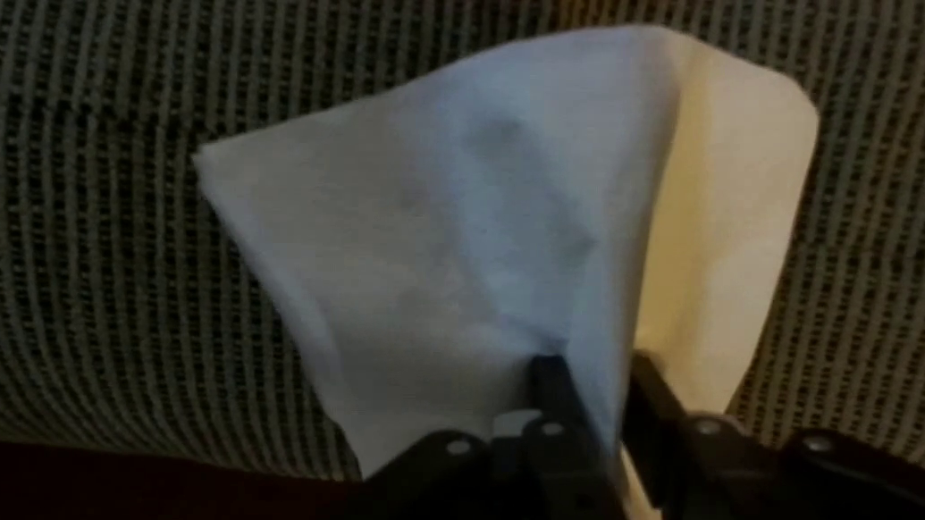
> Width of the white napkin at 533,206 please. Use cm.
9.3 cm
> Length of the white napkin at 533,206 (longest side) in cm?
13.6 cm
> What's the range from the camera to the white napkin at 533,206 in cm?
15.1 cm
